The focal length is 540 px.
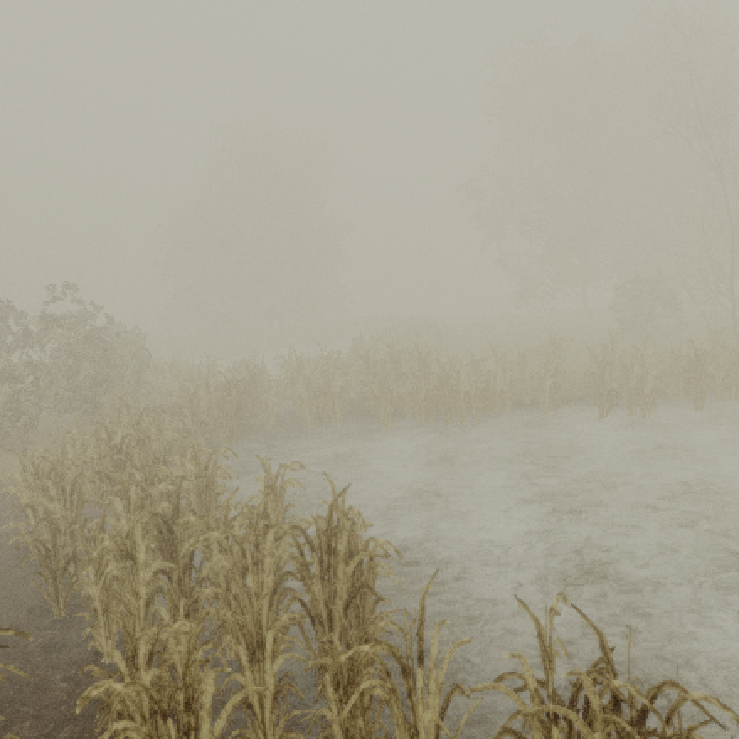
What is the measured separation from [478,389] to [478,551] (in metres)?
6.96

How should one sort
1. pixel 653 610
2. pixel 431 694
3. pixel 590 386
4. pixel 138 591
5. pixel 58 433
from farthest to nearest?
pixel 58 433 > pixel 590 386 > pixel 653 610 > pixel 138 591 > pixel 431 694

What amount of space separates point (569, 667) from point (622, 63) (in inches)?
1349

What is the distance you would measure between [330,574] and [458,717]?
1681 mm

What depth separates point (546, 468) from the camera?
35.5ft

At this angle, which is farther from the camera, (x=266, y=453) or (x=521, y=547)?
(x=266, y=453)

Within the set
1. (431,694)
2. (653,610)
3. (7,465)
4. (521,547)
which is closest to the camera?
(431,694)

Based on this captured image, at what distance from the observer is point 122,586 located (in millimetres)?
5758

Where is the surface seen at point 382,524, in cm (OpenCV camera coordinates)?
(23, 253, 908)

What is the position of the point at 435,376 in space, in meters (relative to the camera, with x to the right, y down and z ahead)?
(1.74, 0.14, 14.18)

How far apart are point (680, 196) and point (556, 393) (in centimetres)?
2310

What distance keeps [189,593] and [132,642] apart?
2132 millimetres

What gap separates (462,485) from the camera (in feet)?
34.1

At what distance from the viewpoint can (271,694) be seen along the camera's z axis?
4.42 metres

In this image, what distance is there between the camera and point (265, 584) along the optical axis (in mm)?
5569

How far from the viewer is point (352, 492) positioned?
10.6m

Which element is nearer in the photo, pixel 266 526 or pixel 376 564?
pixel 376 564

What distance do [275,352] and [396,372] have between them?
23268 millimetres

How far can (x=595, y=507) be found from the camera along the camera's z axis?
8.92 metres

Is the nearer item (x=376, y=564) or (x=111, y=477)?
(x=376, y=564)
